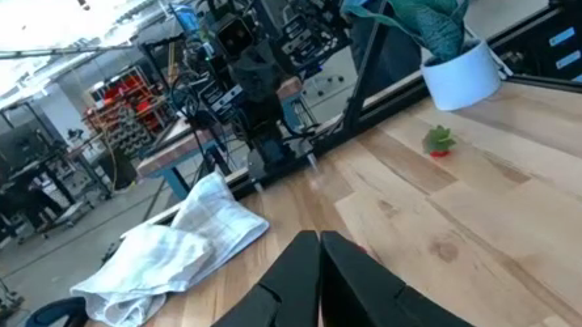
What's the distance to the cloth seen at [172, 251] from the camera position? Estimated at 61 centimeters.
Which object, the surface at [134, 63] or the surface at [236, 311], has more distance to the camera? The surface at [134, 63] is further away.
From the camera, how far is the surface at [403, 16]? The camera is 62 centimeters from the surface at [403, 16].
